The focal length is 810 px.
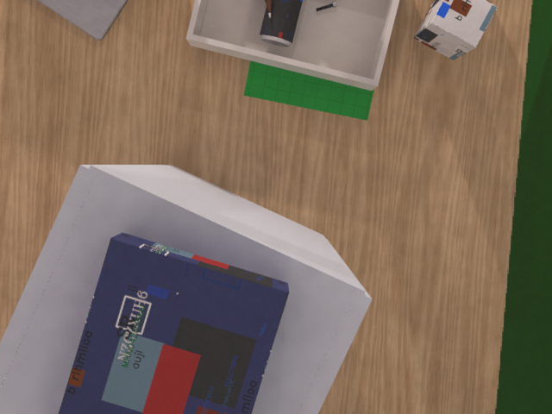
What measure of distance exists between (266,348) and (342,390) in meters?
0.690

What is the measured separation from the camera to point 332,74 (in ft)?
4.015

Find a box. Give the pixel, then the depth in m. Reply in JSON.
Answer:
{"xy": [454, 26], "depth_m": 1.155}

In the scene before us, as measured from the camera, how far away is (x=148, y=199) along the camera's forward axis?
72.1 centimetres

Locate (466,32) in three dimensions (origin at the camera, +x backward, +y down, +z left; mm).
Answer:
(-1156, -251, -273)

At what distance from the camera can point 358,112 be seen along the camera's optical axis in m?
1.302

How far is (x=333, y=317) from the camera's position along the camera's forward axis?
28.64 inches

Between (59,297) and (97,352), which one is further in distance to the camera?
(59,297)

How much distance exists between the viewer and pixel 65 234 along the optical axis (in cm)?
72.2

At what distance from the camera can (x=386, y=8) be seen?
1.290 m

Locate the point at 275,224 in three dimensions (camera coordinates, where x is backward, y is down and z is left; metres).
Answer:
(-1.046, 0.023, 0.001)

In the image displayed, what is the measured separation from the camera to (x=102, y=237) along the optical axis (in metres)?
0.723

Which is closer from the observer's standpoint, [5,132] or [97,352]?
[97,352]

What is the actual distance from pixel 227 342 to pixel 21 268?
2.439 feet

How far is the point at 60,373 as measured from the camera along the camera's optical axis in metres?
0.729

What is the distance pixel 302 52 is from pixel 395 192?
273 mm

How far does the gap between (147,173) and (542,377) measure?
3.350 feet

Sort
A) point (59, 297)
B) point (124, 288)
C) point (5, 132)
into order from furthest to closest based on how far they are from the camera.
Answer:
1. point (5, 132)
2. point (59, 297)
3. point (124, 288)
